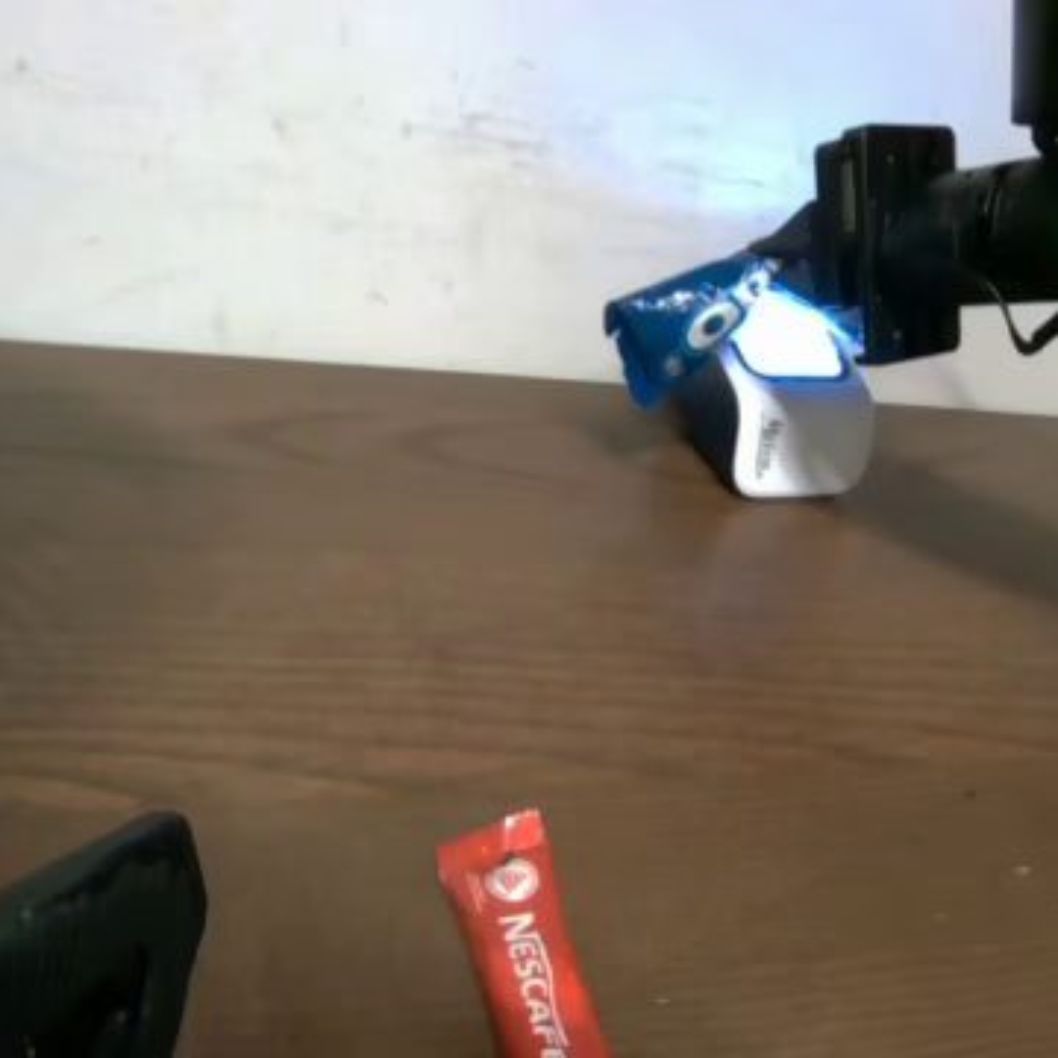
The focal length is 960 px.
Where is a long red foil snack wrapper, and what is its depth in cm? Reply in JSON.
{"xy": [492, 865], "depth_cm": 28.6}
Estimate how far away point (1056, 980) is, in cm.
30.0
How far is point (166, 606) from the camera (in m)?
0.372
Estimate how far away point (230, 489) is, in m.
0.452
